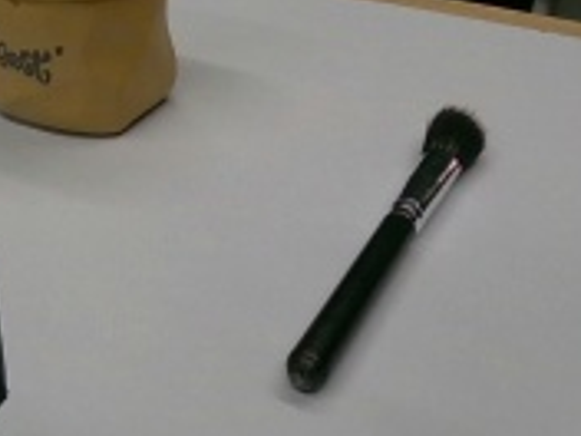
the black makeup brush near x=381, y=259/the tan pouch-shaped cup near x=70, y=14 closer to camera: black makeup brush
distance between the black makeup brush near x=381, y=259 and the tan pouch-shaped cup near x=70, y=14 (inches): 5.8
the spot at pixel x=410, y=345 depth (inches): 7.9
